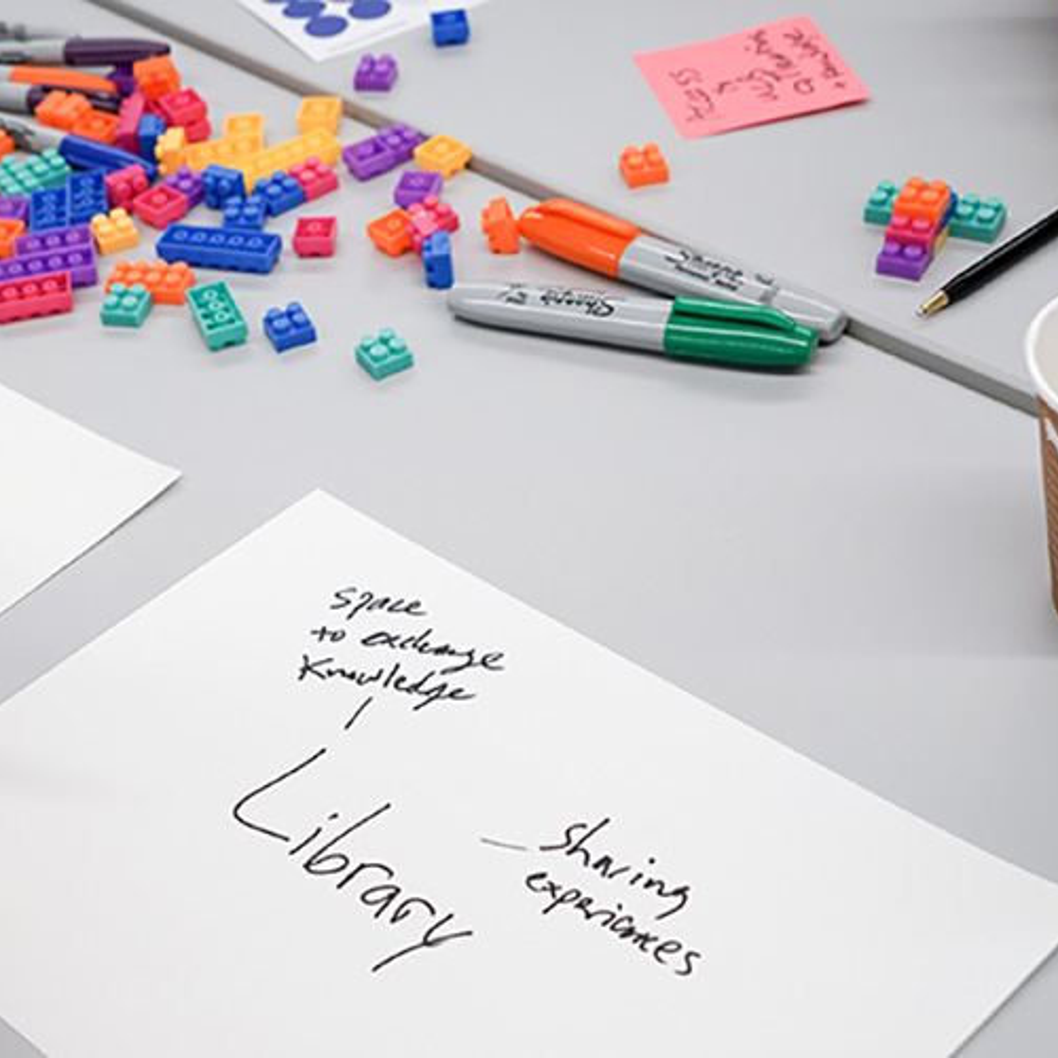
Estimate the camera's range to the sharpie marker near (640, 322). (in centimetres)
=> The camera is 85.5 cm from the sharpie marker near (640, 322).
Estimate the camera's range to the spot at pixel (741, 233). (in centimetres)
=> The camera is 90.4 cm from the spot at pixel (741, 233).
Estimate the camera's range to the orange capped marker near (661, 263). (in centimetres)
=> The camera is 87.6 cm from the orange capped marker near (661, 263).
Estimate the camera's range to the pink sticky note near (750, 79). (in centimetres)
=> The camera is 98.5 cm from the pink sticky note near (750, 79).
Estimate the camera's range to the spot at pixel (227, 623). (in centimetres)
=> The camera is 77.6 cm from the spot at pixel (227, 623).
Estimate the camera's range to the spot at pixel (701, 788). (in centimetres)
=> The camera is 70.8 cm from the spot at pixel (701, 788).
